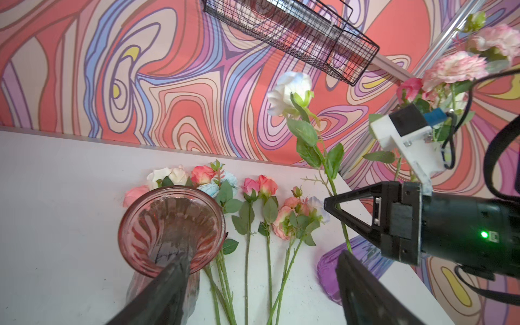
Along where the gripper points, the separation between its tips and the green stem at pixel [284, 281] is 16.7 cm.
Relative to my fingers, the pink-white carnation at pixel [459, 67] is on my right.
In the gripper's forward direction, the gap from the tips to the purple vase measures 17.7 cm.
To face the pink-white carnation at pixel [459, 67] head-on, the arm should shift in its camera frame up.
